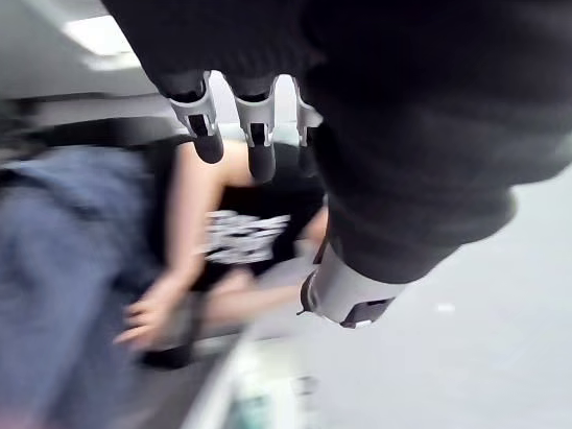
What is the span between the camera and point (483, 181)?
7.0 cm

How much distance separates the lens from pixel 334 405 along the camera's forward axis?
943mm

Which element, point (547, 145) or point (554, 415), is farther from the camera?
point (554, 415)

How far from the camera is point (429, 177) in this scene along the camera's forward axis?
0.249ft

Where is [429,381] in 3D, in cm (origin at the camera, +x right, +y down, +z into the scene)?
(44.8, 52.3, 93.3)

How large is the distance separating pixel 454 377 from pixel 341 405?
362mm

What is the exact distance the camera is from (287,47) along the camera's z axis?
0.07 meters

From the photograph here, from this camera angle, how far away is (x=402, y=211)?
0.304ft

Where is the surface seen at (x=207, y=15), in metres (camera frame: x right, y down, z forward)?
(-0.017, -0.042, 0.068)

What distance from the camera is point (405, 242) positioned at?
10.8 centimetres

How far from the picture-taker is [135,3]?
69 millimetres

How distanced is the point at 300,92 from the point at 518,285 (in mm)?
1163

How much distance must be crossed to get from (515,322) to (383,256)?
3.655 feet

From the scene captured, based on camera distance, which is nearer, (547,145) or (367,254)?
(547,145)

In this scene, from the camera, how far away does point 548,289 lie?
93.8cm

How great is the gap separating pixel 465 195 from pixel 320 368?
1.02m

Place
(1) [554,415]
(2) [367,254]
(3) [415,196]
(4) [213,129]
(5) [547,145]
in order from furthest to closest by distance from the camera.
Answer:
(1) [554,415] → (4) [213,129] → (2) [367,254] → (3) [415,196] → (5) [547,145]

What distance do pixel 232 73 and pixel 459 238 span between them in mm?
92

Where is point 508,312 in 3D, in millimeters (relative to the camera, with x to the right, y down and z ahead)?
(702, 310, 942)

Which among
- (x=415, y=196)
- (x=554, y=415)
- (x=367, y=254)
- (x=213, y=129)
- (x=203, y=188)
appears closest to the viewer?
(x=415, y=196)

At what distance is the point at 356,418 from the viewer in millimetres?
931

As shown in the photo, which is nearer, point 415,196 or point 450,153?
point 450,153
